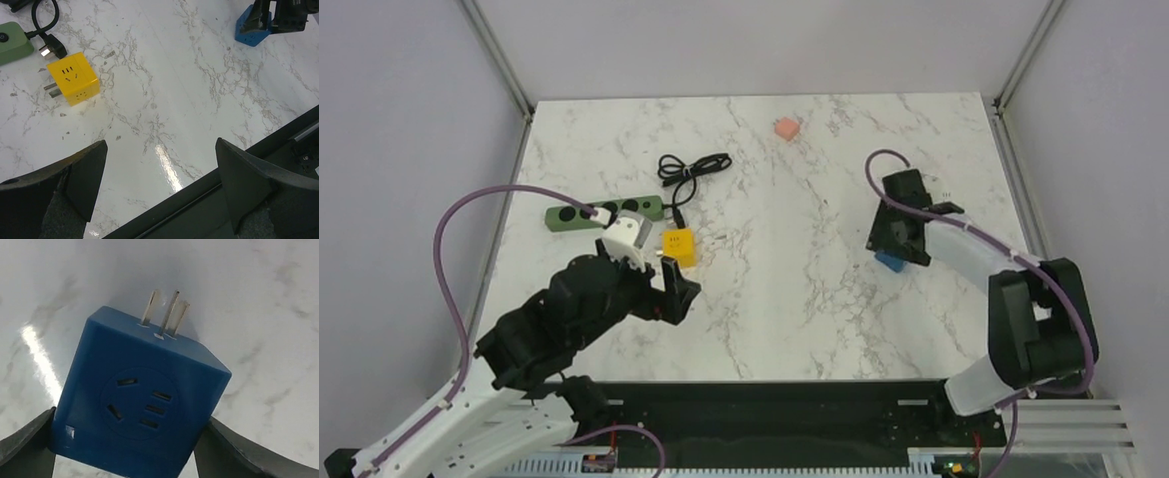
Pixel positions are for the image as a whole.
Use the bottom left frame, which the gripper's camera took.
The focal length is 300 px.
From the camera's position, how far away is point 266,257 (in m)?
0.16

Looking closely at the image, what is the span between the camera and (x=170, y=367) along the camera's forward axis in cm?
11.0

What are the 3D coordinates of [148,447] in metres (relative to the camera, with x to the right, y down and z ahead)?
(-0.004, 0.036, 0.117)

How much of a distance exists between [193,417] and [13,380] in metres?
0.11

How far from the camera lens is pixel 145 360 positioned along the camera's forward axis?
109 mm

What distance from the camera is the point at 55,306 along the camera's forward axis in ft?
0.52

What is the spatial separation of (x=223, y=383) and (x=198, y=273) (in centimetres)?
7.1

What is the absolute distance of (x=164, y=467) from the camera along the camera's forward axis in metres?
0.12

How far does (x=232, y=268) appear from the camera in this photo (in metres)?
0.16

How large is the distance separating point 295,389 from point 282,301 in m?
0.05

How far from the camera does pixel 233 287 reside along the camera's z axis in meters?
0.17

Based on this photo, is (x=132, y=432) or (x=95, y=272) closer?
(x=132, y=432)

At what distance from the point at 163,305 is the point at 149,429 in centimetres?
7.5

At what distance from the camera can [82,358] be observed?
4.23 inches

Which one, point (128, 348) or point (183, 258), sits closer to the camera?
point (128, 348)

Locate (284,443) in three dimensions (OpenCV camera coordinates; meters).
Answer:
(0.080, 0.054, 0.195)
